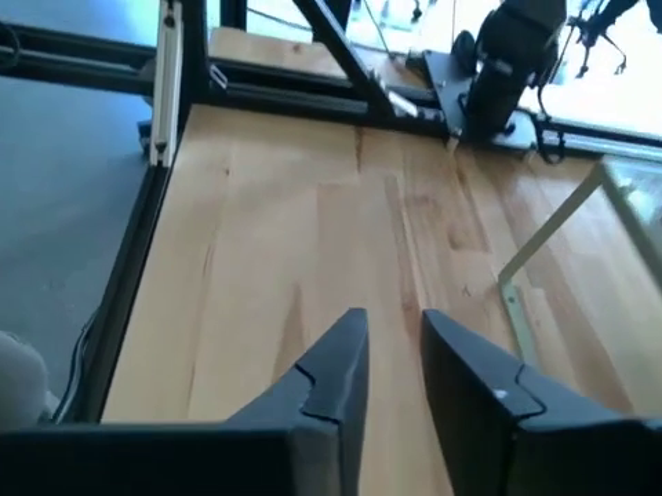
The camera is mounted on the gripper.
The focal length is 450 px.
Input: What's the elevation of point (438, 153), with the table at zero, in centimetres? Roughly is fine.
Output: ~0 cm
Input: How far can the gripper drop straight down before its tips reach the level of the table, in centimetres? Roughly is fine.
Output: ~22 cm
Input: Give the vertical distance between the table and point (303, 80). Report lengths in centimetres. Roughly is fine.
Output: ~2 cm
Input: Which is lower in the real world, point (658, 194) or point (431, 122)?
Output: point (431, 122)
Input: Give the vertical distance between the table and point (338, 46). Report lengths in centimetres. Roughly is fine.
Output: ~9 cm
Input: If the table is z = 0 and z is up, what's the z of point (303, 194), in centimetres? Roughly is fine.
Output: ~0 cm
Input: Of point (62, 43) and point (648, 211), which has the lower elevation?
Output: point (62, 43)
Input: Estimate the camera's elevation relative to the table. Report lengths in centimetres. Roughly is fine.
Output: ~31 cm
